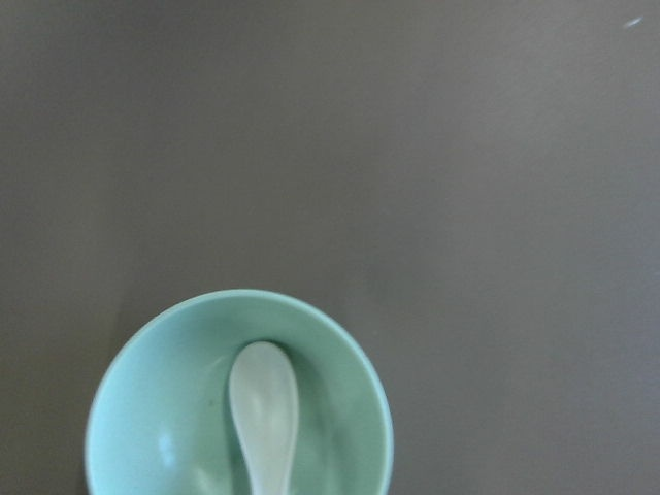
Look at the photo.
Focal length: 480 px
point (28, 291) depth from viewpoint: 272 millimeters
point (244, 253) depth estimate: 272 millimeters
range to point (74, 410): 263 millimeters
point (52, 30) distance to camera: 293 millimeters
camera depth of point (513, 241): 269 millimeters
